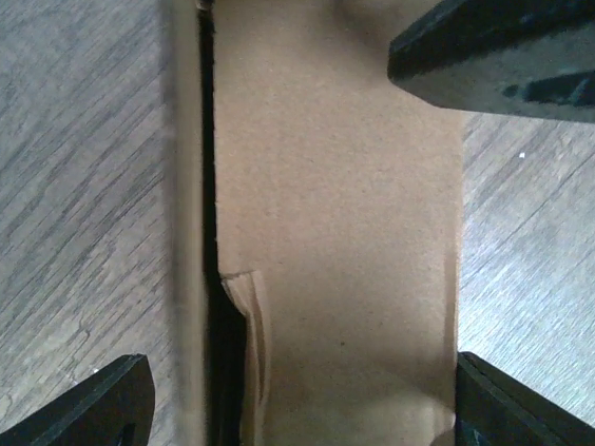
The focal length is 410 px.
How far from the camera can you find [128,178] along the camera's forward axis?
6.79 inches

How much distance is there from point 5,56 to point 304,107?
158mm

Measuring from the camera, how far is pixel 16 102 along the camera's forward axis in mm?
169

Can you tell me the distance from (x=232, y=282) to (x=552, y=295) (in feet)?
0.532

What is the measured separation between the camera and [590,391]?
7.25 inches

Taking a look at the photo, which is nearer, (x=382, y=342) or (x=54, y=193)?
(x=382, y=342)

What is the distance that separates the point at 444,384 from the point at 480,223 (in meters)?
0.112

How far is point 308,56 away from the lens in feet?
0.256

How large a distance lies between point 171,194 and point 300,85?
0.360 ft

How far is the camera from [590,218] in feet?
0.588

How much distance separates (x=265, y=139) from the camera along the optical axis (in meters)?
0.079

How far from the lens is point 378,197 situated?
0.080 metres

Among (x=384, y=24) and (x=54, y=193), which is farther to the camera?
(x=54, y=193)

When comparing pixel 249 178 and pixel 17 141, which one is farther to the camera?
pixel 17 141

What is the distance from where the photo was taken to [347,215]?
0.080 metres

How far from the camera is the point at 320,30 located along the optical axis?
0.255ft

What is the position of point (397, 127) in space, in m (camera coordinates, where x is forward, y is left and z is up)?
(0.079, -0.019, 0.018)

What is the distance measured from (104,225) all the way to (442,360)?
0.477 feet

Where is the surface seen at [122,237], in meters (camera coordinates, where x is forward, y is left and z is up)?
(0.174, 0.074, -0.006)

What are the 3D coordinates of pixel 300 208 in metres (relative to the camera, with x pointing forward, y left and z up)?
(0.080, 0.000, 0.003)
